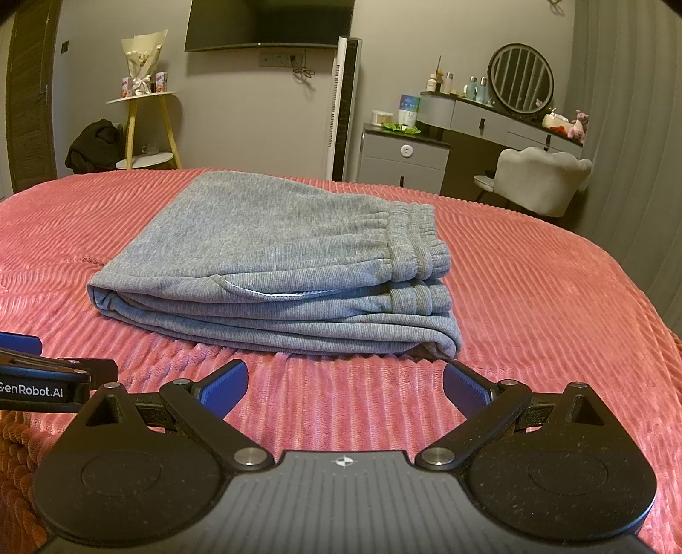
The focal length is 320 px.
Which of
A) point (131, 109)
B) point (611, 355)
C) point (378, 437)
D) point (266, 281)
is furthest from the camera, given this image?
point (131, 109)

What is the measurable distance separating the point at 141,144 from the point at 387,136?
171.4 centimetres

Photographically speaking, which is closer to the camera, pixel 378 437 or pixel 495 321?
pixel 378 437

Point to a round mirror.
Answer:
(521, 79)

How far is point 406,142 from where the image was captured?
1.29 metres

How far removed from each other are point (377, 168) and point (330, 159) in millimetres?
302

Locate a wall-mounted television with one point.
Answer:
[268, 21]

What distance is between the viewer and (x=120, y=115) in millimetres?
1618

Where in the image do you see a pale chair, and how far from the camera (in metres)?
(541, 179), 1.091 metres

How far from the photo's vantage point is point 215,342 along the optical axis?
0.777ft

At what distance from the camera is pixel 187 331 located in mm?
230

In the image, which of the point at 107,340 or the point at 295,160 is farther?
the point at 295,160

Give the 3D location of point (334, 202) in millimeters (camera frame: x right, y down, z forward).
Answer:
(-15, -99, 347)

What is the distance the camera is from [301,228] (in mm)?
322

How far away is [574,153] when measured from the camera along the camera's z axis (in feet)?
3.96

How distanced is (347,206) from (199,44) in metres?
1.90

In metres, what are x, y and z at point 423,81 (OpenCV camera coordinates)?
(0.409, -1.133, 1.409)

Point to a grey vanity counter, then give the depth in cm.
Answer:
[481, 114], 118.5 cm

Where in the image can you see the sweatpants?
(277, 238)

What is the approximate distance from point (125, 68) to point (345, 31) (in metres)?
1.60

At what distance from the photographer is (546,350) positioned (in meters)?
0.27

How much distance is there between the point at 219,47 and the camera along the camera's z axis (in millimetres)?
1326

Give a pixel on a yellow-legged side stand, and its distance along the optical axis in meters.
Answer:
(131, 128), 1.336 meters
